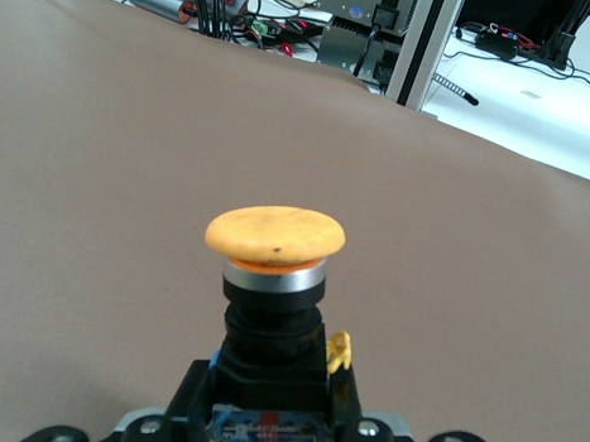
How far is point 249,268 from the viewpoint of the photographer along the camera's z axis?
13.4cm

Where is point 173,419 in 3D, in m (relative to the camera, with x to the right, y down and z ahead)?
(-0.031, 0.050, 0.123)

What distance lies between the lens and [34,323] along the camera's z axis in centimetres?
22.5

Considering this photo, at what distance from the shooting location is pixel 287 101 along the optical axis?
51.1 cm

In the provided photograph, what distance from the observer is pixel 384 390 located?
238mm

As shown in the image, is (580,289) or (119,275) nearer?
(119,275)

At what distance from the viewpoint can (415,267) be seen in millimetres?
326

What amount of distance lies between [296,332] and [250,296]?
0.68 inches

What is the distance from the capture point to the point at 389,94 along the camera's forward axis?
0.537 meters

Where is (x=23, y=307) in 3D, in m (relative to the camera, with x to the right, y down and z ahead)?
(-0.128, 0.041, 0.231)

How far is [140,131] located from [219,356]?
0.287 meters

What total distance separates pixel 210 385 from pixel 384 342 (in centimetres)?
13.5

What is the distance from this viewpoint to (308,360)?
140 millimetres

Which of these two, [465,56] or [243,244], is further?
[465,56]

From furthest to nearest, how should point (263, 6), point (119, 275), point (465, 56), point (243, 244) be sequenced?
point (465, 56), point (263, 6), point (119, 275), point (243, 244)

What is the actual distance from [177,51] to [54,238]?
35.7 cm

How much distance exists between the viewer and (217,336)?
243 mm

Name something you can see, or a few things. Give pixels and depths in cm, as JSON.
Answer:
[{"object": "orange cap", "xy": [274, 235], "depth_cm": 13.2}]
